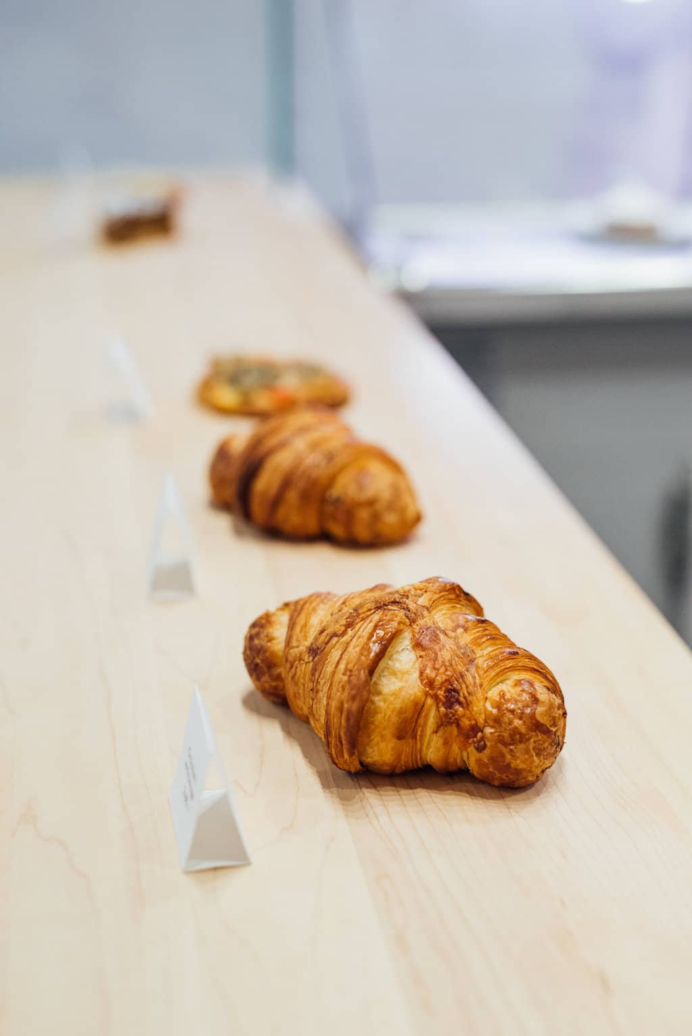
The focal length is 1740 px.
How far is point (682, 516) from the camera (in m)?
1.33
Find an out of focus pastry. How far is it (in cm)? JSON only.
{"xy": [313, 482], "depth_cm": 101.6}
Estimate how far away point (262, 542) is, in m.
1.04
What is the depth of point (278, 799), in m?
0.77
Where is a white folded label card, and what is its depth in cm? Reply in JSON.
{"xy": [204, 802], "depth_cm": 73.5}
